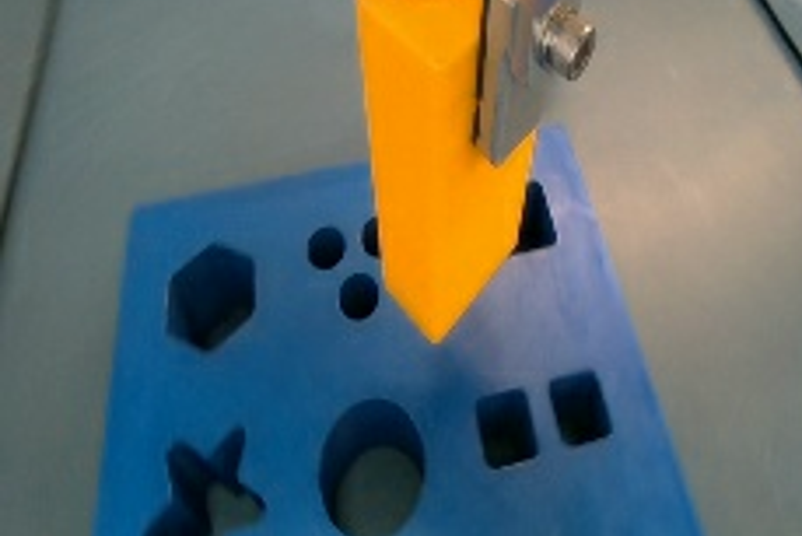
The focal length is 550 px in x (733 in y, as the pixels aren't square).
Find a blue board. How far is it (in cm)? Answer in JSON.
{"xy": [264, 355], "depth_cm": 23.9}
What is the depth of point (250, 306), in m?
0.296
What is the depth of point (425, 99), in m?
0.129
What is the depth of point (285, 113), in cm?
36.8
